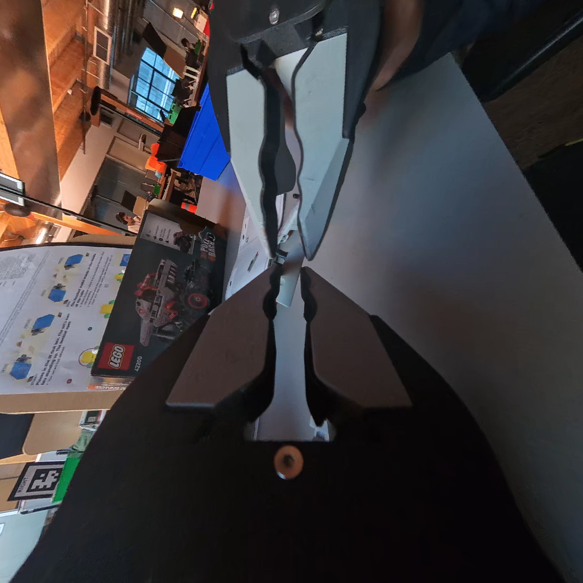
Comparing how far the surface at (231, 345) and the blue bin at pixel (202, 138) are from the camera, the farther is the blue bin at pixel (202, 138).
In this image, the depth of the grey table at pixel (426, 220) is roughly 15 cm.
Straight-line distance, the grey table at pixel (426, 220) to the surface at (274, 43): 13 cm.
